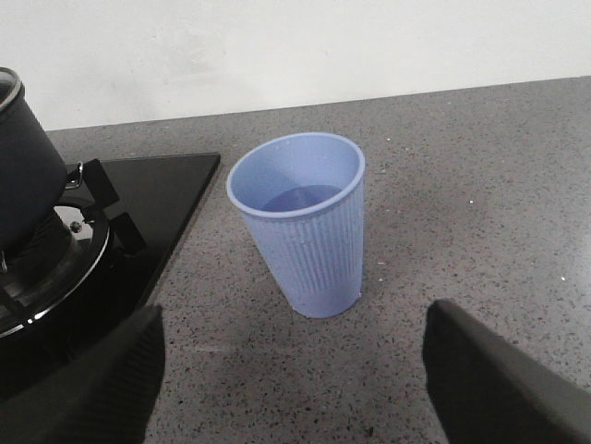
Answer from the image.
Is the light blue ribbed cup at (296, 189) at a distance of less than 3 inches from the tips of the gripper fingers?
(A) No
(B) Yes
(A) No
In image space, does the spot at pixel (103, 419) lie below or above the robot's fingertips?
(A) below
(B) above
(A) below
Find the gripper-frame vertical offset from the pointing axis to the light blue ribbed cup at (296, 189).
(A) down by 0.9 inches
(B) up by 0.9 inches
(A) down by 0.9 inches
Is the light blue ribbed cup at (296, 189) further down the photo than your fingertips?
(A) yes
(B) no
(B) no
